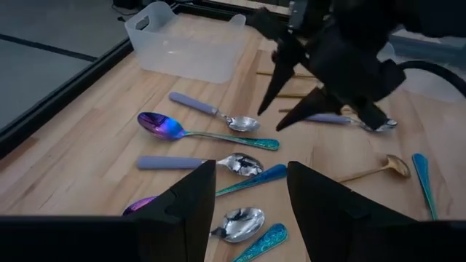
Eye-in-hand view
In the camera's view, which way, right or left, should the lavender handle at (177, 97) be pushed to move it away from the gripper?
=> left
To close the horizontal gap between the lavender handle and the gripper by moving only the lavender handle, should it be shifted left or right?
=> right
